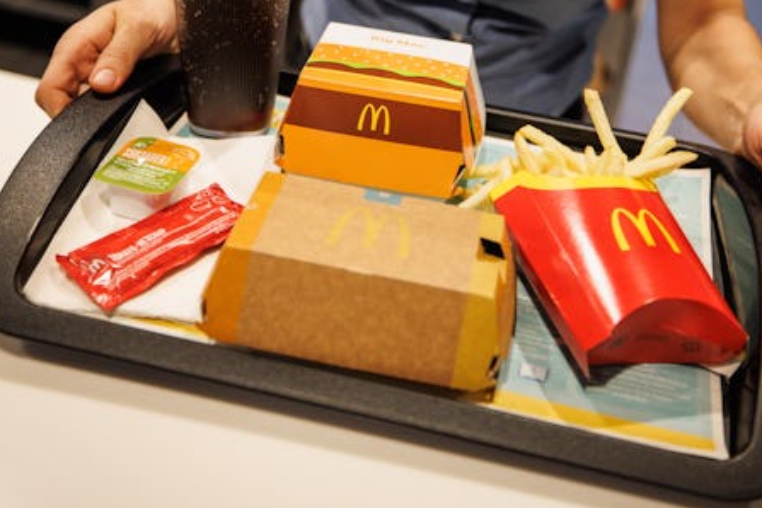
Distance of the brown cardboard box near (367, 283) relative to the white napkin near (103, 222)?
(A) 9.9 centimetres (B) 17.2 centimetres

B

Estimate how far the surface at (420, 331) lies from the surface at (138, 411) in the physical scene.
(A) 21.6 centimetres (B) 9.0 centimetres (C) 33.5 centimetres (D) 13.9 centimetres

D

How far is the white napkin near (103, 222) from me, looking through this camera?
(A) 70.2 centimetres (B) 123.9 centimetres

A

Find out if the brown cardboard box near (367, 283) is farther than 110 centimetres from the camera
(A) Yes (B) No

B

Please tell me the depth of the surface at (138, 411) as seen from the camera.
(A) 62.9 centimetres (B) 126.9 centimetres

A

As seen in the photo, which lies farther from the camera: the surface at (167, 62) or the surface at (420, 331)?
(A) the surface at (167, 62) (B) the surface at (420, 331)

A

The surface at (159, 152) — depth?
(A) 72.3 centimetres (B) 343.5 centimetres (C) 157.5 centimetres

A

